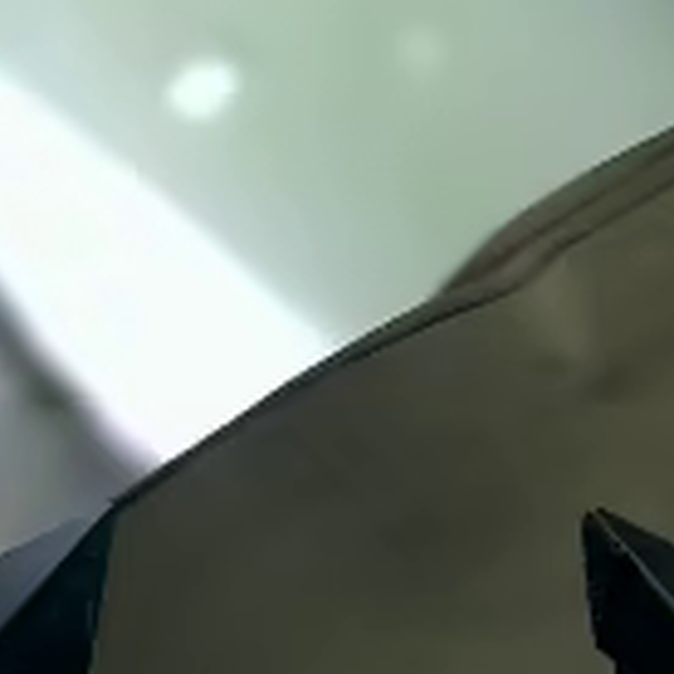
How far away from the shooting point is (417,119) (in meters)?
0.305

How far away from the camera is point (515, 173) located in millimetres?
320

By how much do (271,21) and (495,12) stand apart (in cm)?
6.4

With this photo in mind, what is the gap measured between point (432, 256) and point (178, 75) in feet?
0.274

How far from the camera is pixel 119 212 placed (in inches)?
10.83

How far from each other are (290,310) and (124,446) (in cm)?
5.4

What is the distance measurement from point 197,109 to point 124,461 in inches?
3.41

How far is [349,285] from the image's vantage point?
11.96 inches

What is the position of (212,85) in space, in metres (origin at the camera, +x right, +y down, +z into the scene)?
(-0.030, -0.060, 0.279)

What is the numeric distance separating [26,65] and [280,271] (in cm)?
7.8

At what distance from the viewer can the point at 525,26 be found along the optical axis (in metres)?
0.314

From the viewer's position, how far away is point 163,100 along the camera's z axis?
27.4 centimetres

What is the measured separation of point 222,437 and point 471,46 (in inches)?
4.74

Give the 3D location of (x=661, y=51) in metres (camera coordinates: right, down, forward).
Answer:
(0.092, -0.081, 0.334)

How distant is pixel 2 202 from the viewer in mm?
263

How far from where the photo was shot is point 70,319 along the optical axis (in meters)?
0.275

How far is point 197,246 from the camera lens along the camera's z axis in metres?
0.285

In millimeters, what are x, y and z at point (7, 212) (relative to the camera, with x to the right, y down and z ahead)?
(-74, -28, 264)
